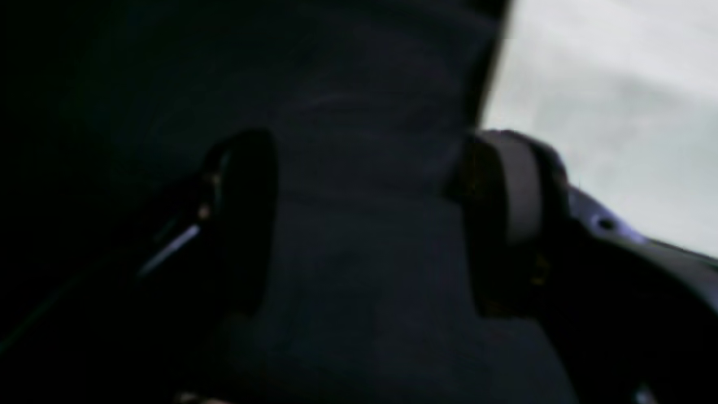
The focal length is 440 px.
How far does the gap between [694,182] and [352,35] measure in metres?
0.167

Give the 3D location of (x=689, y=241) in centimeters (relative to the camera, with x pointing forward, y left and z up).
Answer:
(18.0, -14.0, -1.7)

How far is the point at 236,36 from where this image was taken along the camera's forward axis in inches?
7.50

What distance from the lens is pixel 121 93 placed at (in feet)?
0.584

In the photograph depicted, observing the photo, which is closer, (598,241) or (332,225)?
(598,241)

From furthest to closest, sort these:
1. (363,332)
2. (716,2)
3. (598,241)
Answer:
1. (716,2)
2. (363,332)
3. (598,241)

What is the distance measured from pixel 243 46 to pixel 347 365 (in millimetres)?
136

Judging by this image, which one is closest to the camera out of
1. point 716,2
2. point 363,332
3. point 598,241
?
point 598,241

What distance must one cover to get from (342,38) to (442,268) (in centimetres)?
10.9

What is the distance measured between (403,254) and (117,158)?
11.4 cm

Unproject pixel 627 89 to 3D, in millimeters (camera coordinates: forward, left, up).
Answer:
(200, -127, 53)

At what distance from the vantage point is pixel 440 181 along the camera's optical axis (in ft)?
0.583

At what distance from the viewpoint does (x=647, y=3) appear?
21.7cm

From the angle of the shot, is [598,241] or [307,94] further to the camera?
[307,94]

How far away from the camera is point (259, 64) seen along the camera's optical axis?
187 mm

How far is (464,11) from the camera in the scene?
8.07 inches

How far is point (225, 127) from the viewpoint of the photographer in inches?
6.96

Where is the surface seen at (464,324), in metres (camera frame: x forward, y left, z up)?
(0.163, -0.039, -0.045)

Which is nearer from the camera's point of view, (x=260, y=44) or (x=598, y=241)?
(x=598, y=241)

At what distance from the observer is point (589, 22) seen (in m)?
0.209

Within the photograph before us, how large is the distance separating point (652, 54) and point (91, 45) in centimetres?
25.6

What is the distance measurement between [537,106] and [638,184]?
55 millimetres

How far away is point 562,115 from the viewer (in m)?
0.192
